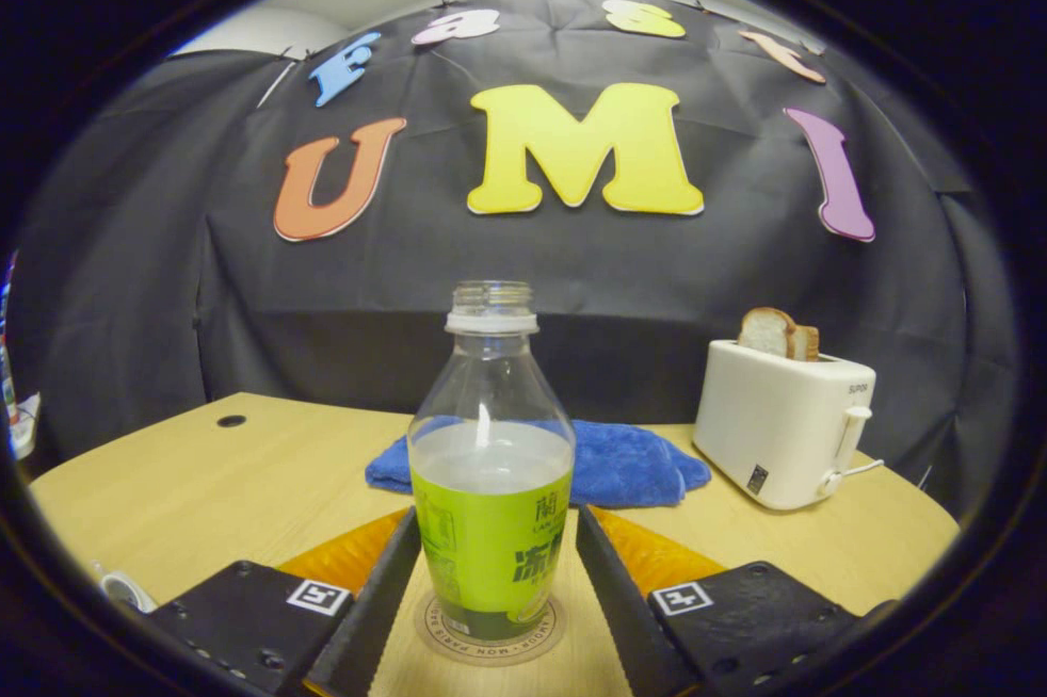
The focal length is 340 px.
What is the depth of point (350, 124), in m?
0.52
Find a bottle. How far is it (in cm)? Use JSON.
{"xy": [488, 433], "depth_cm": 10.3}
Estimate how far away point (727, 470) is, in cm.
31.5
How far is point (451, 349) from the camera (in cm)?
53.0
